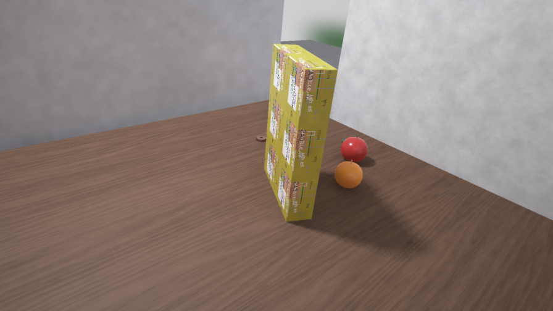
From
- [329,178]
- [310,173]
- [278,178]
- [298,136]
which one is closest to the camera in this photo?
[298,136]

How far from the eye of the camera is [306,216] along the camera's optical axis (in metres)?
0.63

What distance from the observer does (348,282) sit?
507 millimetres

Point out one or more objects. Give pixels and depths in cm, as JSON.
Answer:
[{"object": "box", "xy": [297, 127], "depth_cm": 52.7}]

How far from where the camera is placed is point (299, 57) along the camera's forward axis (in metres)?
0.55

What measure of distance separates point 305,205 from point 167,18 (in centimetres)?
72.3

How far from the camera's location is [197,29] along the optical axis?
101.5 cm

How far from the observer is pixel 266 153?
29.69 inches

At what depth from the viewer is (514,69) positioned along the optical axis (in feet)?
3.15

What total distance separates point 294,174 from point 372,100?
94.0 cm

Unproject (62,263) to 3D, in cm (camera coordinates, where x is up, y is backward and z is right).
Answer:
(-17.2, -49.4, -34.0)

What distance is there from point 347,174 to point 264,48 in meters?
0.71

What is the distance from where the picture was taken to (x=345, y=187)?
73.2 centimetres

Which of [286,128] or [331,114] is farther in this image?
[331,114]

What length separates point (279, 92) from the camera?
0.62m

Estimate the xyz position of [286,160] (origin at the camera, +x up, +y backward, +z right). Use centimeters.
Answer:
(-0.9, -59.7, 2.0)

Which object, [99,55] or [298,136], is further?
[99,55]

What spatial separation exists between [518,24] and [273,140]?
0.85 metres
